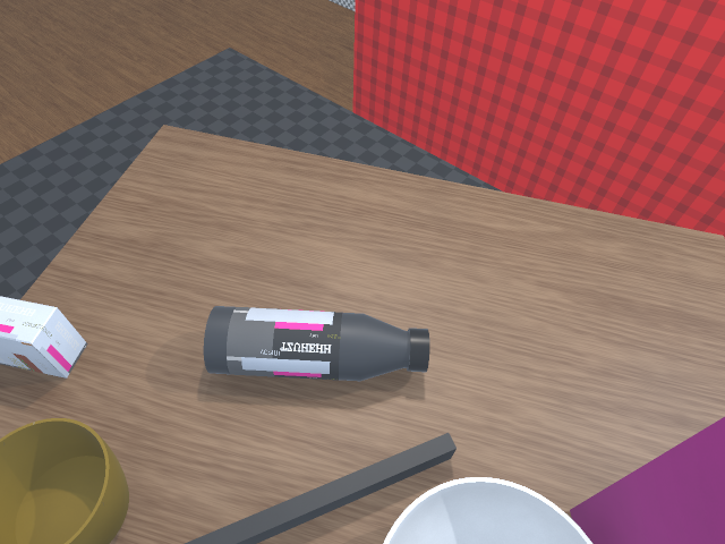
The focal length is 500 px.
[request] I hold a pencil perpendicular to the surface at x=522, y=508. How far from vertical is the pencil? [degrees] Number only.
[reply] 70
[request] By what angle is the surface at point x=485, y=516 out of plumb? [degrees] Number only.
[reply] 36
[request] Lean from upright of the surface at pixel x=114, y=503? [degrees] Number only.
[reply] 6
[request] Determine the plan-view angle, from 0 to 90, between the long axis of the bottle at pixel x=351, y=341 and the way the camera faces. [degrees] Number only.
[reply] 90
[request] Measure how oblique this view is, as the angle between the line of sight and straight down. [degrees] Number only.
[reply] 37
